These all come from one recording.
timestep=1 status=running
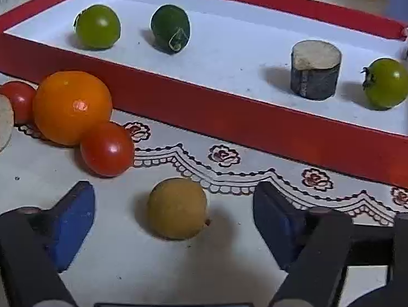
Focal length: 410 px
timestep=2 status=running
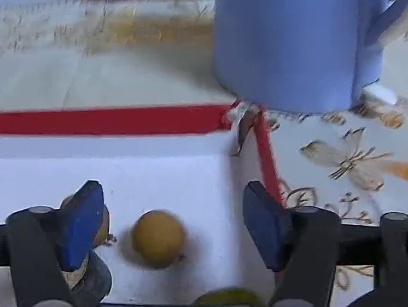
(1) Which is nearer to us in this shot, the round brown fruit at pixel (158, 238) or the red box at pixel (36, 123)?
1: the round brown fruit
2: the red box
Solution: 1
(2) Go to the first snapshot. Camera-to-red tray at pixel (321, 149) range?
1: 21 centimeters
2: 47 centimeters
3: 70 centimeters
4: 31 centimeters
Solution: 1
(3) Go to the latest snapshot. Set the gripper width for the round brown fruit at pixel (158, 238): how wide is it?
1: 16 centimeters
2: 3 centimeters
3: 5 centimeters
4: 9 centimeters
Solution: 2
